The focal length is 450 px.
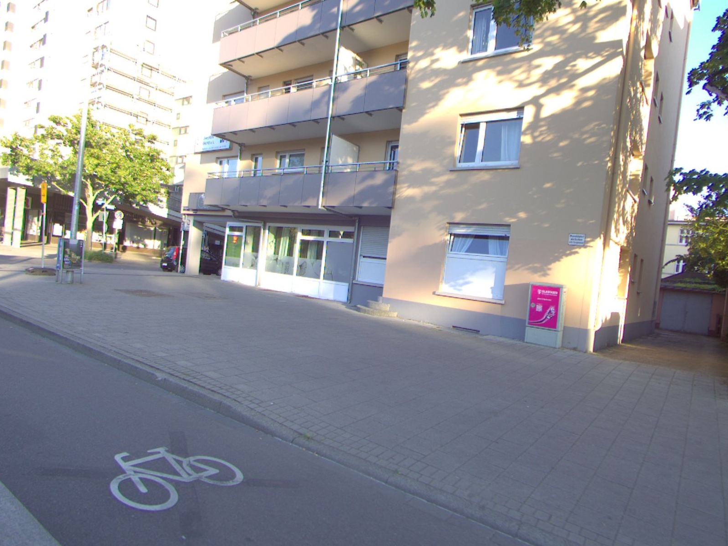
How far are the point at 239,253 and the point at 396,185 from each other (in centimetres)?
987

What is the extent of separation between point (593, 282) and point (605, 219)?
1392 mm

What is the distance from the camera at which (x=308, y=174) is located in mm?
17300

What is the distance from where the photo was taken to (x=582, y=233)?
31.5ft

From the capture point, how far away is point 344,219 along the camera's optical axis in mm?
16036

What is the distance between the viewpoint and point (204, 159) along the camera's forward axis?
2184 cm

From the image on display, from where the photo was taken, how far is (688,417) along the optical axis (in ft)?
17.8

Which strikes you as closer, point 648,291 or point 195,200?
point 648,291

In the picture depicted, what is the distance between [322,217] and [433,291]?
6.34 metres

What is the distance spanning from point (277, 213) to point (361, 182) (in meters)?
5.89

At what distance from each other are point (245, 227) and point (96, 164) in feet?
55.9

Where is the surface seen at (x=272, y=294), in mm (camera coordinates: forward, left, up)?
(16702, 3329, -750)

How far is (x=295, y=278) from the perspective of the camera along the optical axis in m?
17.7

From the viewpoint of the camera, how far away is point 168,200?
155ft

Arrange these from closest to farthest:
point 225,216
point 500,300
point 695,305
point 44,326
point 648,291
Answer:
point 44,326, point 500,300, point 648,291, point 225,216, point 695,305

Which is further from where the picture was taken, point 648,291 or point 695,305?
point 695,305

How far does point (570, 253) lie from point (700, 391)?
12.4ft

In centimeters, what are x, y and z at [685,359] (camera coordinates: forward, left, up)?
(1043, -785, -203)

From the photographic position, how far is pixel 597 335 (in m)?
10.1

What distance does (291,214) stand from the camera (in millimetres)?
17781

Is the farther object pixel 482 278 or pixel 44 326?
pixel 482 278

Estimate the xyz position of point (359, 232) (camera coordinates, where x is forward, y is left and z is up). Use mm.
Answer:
(15509, 129, 1339)

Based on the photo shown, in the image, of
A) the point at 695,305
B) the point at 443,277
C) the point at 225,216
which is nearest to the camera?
the point at 443,277
